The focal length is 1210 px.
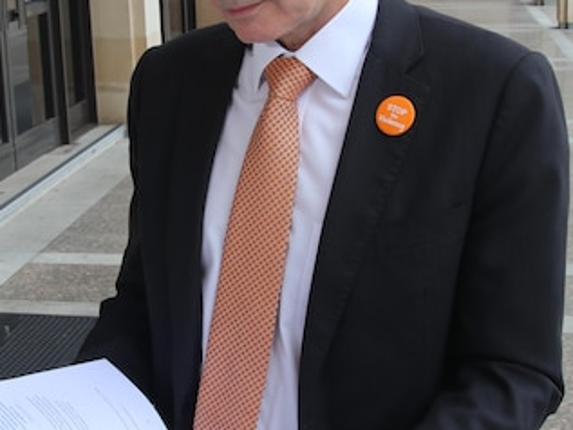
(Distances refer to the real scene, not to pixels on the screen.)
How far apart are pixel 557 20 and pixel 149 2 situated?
30.0 feet

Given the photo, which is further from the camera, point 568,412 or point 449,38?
point 568,412

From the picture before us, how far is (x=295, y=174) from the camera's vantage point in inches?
61.7

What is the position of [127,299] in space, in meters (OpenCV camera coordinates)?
(-0.25, 0.13, 1.89)

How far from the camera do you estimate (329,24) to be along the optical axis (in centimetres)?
158

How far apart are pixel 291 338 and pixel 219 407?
141 mm

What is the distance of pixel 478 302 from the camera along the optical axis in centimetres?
154

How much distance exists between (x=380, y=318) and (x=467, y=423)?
17 cm

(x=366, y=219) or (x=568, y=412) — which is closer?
(x=366, y=219)

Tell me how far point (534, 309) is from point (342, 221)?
10.5 inches

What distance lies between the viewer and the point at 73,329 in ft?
17.7

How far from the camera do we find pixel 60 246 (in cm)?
675

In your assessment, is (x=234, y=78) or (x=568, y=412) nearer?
(x=234, y=78)

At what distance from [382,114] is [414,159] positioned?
7 cm

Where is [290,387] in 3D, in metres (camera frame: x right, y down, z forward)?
(0.00, 0.23, 1.62)

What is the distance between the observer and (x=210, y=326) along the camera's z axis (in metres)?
1.65

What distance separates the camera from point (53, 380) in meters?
1.66

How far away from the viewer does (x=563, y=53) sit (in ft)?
47.7

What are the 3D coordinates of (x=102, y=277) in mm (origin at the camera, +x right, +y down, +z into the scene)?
(-948, 319, 6185)

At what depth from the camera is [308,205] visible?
157 cm

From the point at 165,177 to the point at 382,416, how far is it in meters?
0.46
